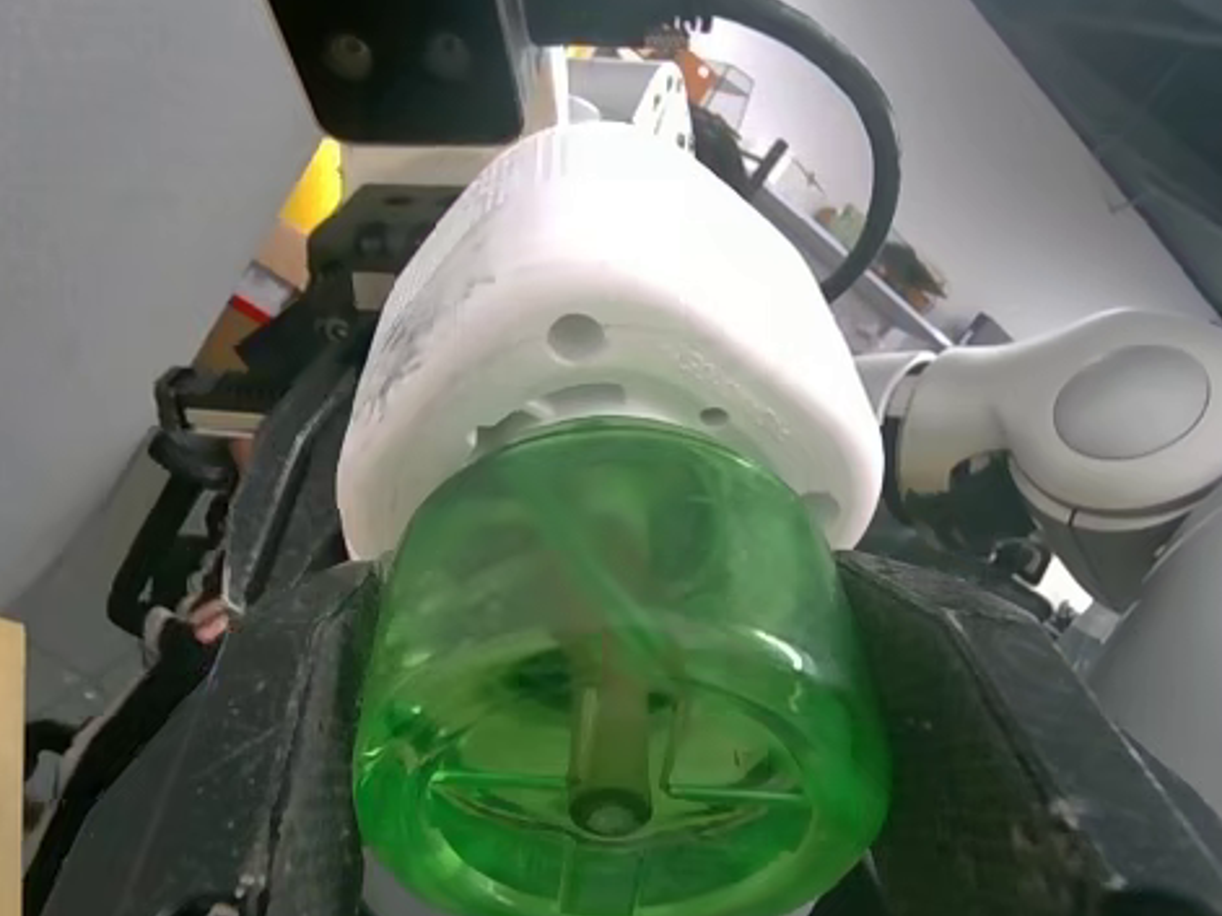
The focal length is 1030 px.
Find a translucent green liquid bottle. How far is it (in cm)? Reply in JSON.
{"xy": [618, 735], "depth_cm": 8.9}
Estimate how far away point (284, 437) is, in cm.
16.3
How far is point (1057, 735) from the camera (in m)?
0.07
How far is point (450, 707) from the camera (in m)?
0.08
